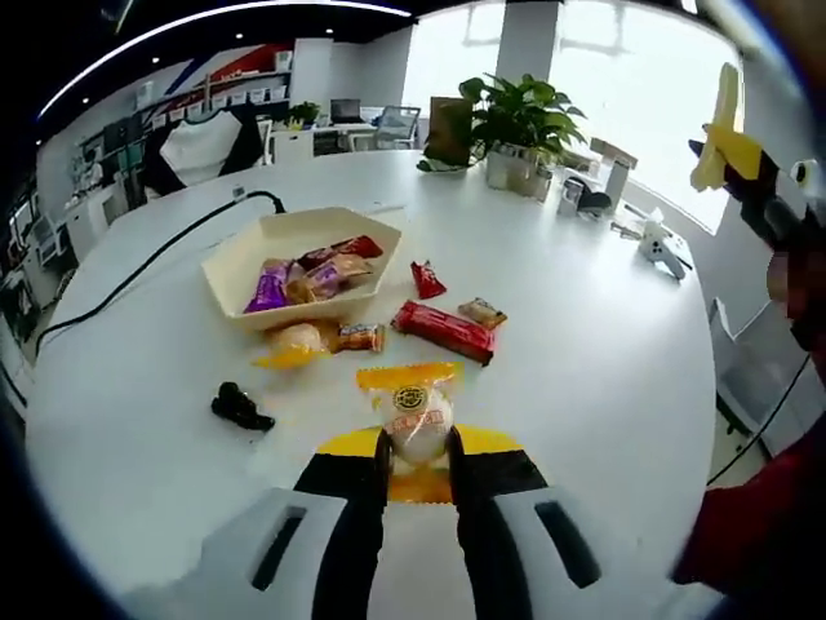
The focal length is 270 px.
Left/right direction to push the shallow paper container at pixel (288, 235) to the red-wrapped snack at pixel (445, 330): right.
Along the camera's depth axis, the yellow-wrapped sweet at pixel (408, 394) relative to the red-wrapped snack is closer.
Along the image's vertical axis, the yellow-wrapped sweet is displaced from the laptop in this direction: down.
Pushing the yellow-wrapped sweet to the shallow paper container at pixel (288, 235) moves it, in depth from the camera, farther
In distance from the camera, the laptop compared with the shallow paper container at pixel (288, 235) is farther.
